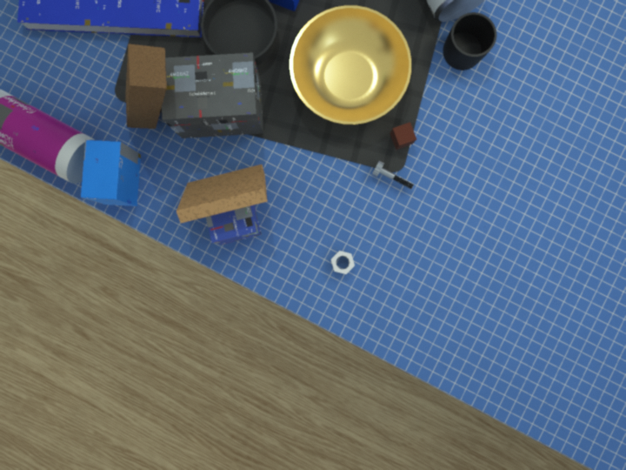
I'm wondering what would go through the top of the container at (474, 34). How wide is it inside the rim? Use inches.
1.9

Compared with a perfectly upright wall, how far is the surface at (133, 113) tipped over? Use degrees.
0

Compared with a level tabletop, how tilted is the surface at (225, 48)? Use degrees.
0

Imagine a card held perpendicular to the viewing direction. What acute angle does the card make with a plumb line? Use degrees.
87

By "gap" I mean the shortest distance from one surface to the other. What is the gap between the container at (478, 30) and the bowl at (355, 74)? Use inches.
2.0

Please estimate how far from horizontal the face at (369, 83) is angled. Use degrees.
1

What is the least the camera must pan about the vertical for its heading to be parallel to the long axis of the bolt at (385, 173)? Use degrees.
62

